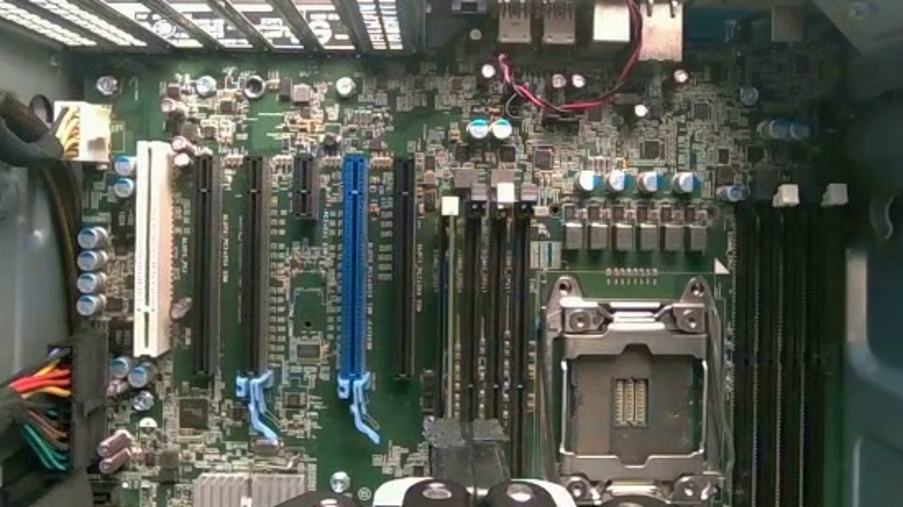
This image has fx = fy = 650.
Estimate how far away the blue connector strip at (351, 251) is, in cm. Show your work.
Physical size ≈ 11.0 cm
Edges: (347, 156), (359, 430)
Size in pixels = √((359 - 347)² + (430 - 156)²) = 274 px
Distance = focal length × physical size / size in pixels = 650 × 11.0 / 274 = 26.1 cm
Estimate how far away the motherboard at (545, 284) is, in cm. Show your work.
Physical size ≈ 31.0 cm
Edges: (79, 312), (817, 269)
Size in pixels = √((817 - 79)² + (312 - 269)²) = 739 px
Distance = focal length × physical size / size in pixels = 650 × 31.0 / 739 = 27.3 cm
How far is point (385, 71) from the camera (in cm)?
27.5
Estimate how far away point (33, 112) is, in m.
0.255
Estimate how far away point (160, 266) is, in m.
0.262
